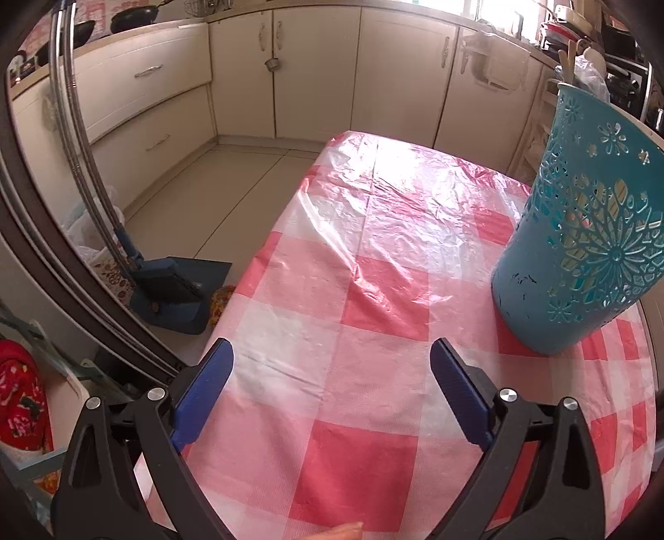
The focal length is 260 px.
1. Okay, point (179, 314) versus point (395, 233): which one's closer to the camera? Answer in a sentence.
Point (395, 233) is nearer the lens.
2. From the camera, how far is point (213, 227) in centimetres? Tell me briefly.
81.2 centimetres from the camera.
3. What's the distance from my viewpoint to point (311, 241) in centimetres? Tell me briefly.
Somewhere near 18.3 centimetres.
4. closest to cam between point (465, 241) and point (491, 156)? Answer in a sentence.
Point (465, 241) is nearer.
